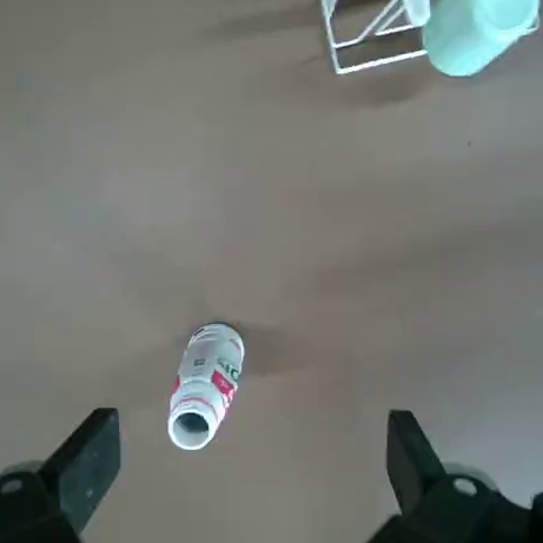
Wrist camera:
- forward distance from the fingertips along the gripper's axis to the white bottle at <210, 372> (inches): 10.0
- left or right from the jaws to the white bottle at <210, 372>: left
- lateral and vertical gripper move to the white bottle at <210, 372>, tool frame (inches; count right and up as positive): -2.4, -3.1
